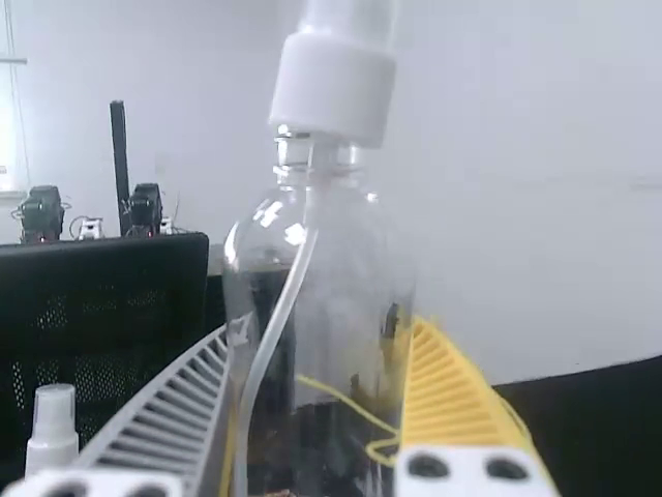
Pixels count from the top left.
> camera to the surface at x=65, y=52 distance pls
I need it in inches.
67.3 in
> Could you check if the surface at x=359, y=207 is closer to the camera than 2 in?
nope
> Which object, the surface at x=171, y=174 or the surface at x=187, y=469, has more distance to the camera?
the surface at x=171, y=174
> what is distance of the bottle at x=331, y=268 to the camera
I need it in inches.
3.6 in
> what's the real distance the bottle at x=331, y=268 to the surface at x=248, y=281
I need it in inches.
0.7 in
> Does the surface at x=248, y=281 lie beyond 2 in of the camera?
yep
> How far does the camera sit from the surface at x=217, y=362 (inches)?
4.2 in
